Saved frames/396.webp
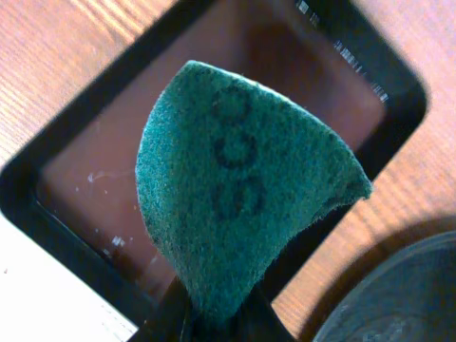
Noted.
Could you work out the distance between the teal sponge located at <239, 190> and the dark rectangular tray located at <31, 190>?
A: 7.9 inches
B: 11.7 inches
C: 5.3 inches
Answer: A
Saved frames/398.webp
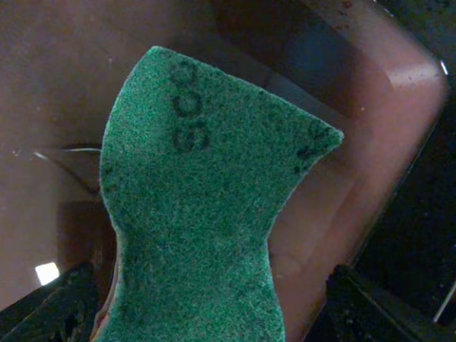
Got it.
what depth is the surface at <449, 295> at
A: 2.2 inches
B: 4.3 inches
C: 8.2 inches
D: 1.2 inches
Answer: B
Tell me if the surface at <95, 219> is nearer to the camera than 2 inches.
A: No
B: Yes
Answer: A
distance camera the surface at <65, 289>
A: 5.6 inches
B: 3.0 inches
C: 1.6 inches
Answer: B
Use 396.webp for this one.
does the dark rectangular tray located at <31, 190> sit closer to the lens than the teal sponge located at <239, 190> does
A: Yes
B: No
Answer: B
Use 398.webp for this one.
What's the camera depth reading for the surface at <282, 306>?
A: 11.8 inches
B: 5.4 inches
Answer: B
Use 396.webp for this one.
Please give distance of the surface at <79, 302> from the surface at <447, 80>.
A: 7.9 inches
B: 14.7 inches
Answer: B
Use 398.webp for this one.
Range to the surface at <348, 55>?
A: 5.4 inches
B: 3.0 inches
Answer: A
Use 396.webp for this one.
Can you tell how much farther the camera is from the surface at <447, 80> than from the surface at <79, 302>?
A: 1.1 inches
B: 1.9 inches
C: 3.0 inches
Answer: C
